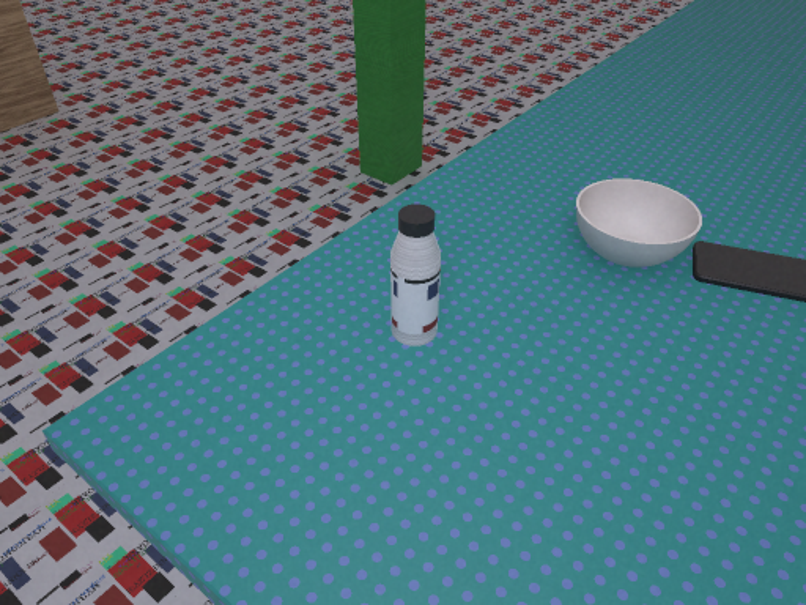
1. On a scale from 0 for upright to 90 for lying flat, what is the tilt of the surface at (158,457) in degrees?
Approx. 90°.
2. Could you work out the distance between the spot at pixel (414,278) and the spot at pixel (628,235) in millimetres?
Approx. 307 millimeters.
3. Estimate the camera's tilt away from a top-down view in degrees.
Approx. 50°.
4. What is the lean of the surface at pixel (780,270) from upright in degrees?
Approx. 90°.
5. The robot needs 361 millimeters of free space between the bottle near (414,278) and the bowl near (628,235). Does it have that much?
No.
